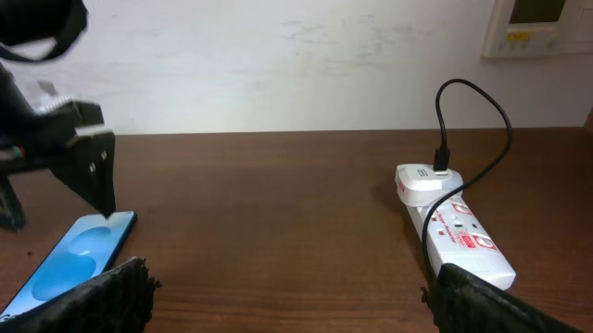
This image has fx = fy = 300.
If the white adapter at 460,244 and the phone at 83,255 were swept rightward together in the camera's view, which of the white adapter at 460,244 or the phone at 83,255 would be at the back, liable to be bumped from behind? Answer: The phone.
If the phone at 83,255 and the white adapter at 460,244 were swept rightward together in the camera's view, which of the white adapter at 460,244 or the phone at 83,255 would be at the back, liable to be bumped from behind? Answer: The phone.
